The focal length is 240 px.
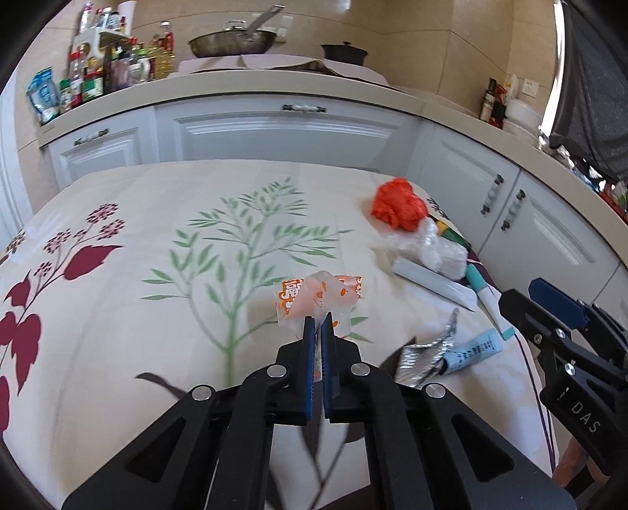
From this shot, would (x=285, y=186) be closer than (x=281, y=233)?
No

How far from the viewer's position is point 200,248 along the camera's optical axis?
201mm

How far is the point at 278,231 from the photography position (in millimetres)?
236

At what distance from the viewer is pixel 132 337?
0.411 feet

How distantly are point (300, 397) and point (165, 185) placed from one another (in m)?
0.35

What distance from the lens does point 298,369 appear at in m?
0.08

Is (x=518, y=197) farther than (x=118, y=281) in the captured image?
Yes

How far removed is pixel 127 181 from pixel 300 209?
0.32m

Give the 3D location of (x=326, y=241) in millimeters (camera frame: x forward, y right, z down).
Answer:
(234, 9, -21)

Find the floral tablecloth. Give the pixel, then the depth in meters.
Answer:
(157,220), 0.226 meters

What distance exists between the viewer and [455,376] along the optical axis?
13.9 cm

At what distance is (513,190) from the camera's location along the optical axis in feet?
1.39

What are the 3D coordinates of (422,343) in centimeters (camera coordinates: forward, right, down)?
(15.9, 7.8, 5.9)

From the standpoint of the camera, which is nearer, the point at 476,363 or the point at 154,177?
the point at 476,363

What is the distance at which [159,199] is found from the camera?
0.853ft

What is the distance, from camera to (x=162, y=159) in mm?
499

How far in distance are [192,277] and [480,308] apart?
0.851 feet

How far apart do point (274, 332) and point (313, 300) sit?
4.3 cm
